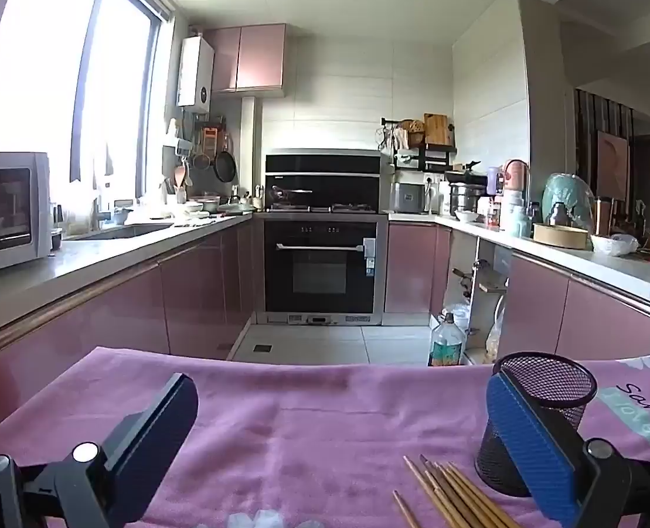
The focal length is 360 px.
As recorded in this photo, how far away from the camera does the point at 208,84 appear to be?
2337mm

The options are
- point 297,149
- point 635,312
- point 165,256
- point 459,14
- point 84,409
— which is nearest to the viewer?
point 84,409

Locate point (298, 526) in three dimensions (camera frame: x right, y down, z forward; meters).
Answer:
(-0.021, 0.178, 0.198)

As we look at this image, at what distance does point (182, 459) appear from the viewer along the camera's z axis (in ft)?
0.836

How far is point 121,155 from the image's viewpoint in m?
1.829

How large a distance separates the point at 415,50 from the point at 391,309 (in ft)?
7.072

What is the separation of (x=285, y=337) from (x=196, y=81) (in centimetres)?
184.8

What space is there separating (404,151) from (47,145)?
2.441m

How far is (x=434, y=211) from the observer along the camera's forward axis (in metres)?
2.473

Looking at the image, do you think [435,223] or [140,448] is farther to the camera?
[435,223]

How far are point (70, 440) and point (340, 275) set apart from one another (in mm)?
2208

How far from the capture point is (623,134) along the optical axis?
2.665 m

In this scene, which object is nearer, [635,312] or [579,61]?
[635,312]

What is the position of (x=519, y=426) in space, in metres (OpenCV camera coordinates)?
(0.051, 0.043, 0.079)

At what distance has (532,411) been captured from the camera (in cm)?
7.7

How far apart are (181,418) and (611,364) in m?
0.562

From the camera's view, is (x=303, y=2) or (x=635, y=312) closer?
(x=635, y=312)

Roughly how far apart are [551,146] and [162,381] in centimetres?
199.4

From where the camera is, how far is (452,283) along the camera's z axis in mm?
2088

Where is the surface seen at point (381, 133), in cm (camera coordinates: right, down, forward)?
(44.6, -104.1, 272.9)

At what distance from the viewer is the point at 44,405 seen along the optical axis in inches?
10.72

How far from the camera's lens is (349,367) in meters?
0.411

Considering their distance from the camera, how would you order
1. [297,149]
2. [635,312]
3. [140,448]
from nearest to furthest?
[140,448] → [635,312] → [297,149]
